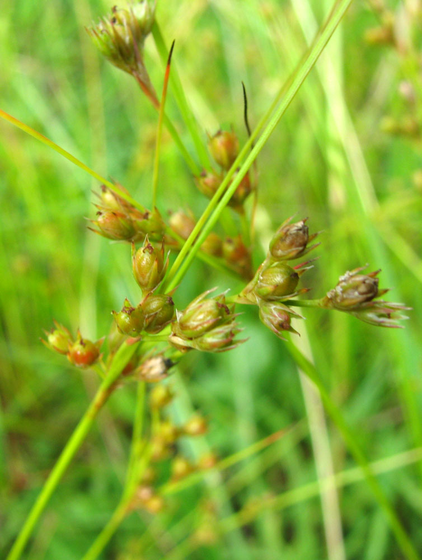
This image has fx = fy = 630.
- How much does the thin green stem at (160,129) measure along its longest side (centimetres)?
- 1.3 cm
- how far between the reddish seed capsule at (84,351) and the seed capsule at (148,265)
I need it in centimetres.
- 1.0 cm
